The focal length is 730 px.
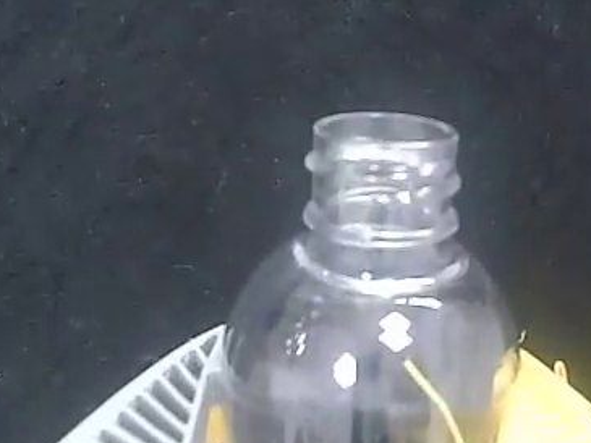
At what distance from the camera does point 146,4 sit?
0.20 m

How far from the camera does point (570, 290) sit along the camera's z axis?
0.20m

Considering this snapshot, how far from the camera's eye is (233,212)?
0.19m

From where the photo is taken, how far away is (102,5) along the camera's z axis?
19.6 cm

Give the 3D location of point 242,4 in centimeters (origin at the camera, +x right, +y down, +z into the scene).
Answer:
(-1.4, -5.8, 20.0)

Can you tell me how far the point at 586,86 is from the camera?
209mm

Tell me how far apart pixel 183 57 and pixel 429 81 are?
6.7 cm

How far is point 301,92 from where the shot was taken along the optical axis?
19.9 cm

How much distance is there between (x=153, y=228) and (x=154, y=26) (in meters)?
0.05

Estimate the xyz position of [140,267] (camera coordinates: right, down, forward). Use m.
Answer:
(-0.040, 0.012, 0.190)

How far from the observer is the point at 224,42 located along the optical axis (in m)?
0.20

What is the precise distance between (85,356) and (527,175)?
128 mm

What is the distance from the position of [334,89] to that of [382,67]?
1.5 centimetres

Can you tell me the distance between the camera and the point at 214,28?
0.20m
